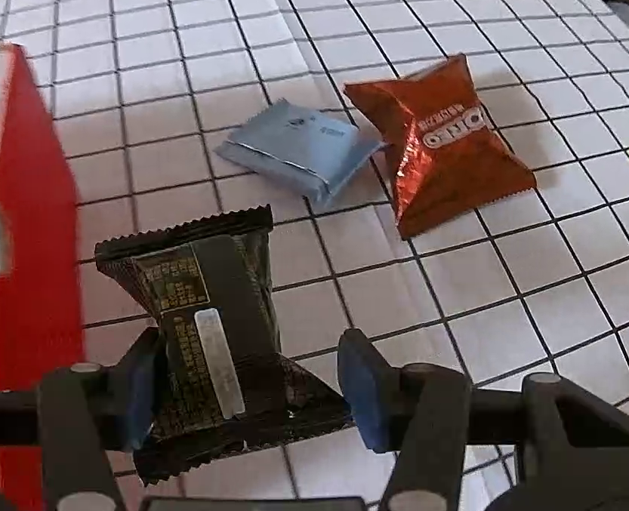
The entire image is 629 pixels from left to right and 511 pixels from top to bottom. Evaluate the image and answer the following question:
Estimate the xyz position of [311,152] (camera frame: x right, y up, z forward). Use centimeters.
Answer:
(-0.1, 5.6, 30.5)

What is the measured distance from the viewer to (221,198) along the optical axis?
0.31 meters

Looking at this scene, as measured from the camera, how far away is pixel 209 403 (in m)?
0.13

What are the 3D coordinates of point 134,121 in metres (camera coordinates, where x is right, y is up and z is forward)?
(-0.113, 0.085, 0.338)

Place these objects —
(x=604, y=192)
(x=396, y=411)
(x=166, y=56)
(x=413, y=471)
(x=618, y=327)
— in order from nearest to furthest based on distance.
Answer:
(x=413, y=471), (x=396, y=411), (x=618, y=327), (x=604, y=192), (x=166, y=56)

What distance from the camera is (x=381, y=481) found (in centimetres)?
23.7

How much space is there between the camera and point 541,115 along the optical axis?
0.37m

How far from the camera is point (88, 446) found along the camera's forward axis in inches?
2.82

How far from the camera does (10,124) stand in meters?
0.19

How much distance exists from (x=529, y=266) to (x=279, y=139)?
16.0 centimetres

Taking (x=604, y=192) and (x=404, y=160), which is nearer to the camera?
(x=404, y=160)

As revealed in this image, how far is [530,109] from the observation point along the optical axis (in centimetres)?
37.1

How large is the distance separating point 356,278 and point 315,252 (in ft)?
0.09

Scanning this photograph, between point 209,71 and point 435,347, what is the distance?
23.5cm

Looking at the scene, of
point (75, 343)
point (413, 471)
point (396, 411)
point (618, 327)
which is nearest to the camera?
point (413, 471)

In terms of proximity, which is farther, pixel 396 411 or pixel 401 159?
pixel 401 159

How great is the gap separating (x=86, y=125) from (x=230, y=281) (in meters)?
0.24

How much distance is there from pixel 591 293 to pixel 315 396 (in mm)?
225

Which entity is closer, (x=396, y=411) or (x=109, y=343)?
(x=396, y=411)

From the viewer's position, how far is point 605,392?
263 millimetres

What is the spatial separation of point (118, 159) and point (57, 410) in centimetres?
26.7

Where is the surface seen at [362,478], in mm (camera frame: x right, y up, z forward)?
(23, -99, 237)

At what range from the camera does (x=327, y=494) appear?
0.762ft
